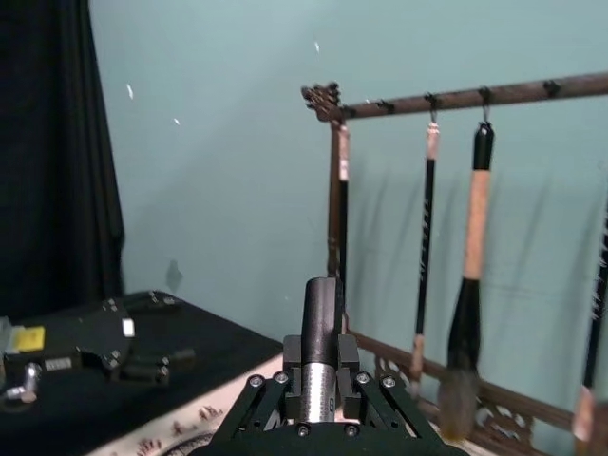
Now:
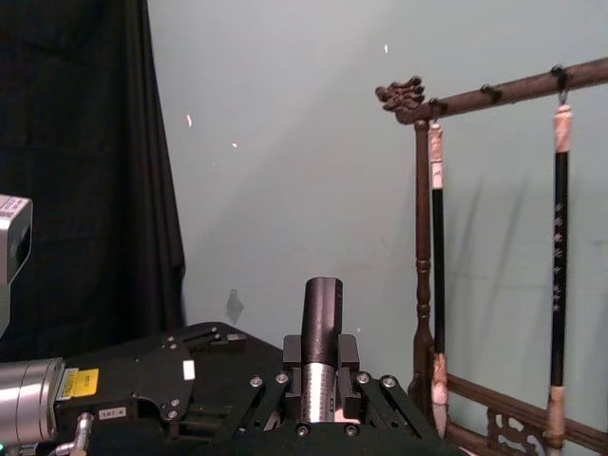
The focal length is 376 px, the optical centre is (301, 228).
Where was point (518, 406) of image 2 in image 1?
[394, 352]
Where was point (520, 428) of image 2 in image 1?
[395, 369]
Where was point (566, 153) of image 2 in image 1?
[433, 160]
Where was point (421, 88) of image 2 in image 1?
[337, 92]
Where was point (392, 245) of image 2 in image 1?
[316, 224]
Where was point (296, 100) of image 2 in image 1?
[237, 84]
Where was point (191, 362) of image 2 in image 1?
[130, 321]
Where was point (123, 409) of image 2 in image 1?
[68, 360]
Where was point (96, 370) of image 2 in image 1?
[41, 328]
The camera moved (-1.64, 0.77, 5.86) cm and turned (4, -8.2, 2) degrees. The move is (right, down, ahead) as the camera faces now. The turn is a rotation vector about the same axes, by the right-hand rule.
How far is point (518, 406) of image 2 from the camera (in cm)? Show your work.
Match in image 1: (394, 352)
Lens distortion: small
Without the rotation = (394, 352) rotated by (-4, 8.2, -2) degrees = (462, 384)
Parallax in x = 462 − 518 = -56 px
Pixels from centre = 462 − 301 = 161 px
Depth = (focal length × move right − pixels from centre × move ahead) ÷ parallax = (376 × (-1.64) − 161 × 5.86) ÷ (-56) = (-616.64 − 943.46) ÷ (-56) = -1560.1 ÷ (-56) = 27.9 cm
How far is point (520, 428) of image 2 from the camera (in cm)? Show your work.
Match in image 1: (395, 369)
Lens distortion: small
Without the rotation = (395, 369) rotated by (-4, 8.2, -2) degrees = (464, 403)
Parallax in x = 464 − 520 = -56 px
Pixels from centre = 464 − 301 = 163 px
Depth = (focal length × move right − pixels from centre × move ahead) ÷ parallax = (376 × (-1.64) − 163 × 5.86) ÷ (-56) = (-616.64 − 955.18) ÷ (-56) = -1571.82 ÷ (-56) = 28.1 cm
